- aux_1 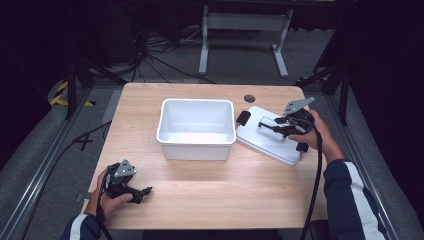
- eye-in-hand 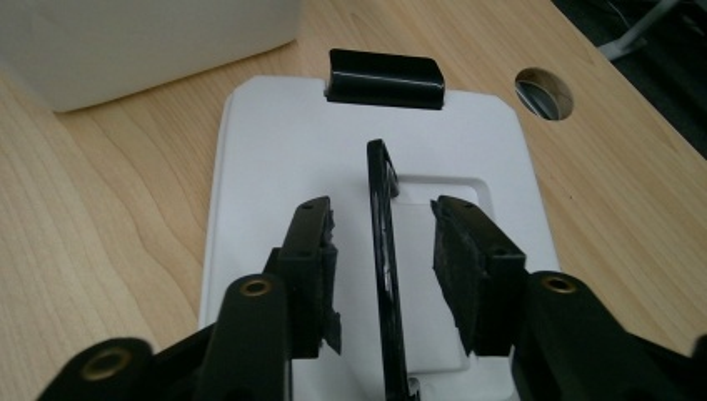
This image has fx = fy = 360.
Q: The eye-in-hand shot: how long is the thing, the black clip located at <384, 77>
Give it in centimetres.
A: 6.5
